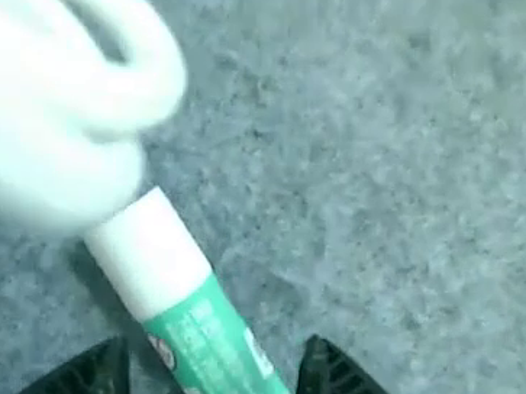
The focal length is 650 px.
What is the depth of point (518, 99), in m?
0.153
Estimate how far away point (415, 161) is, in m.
0.153
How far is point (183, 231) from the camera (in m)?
0.139
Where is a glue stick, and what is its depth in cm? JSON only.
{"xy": [145, 249], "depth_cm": 13.3}
